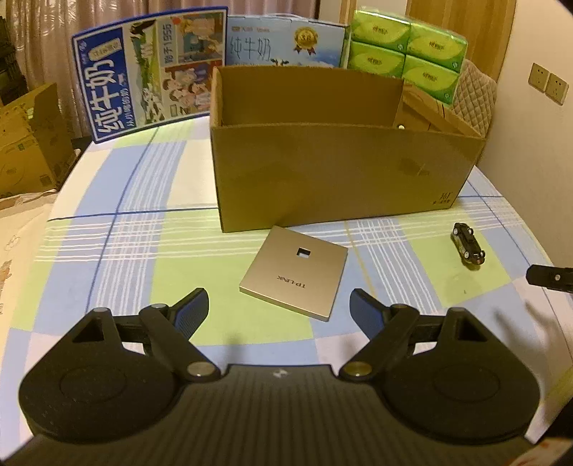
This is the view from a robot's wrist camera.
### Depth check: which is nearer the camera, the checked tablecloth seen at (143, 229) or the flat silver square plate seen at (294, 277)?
The flat silver square plate.

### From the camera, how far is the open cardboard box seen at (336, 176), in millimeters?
About 259 millimeters.

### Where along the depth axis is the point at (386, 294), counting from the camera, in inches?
About 9.8 inches.

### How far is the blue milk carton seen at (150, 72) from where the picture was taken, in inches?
About 14.7 inches.

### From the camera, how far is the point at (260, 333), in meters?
About 0.216 meters.

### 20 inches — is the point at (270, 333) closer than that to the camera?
Yep.

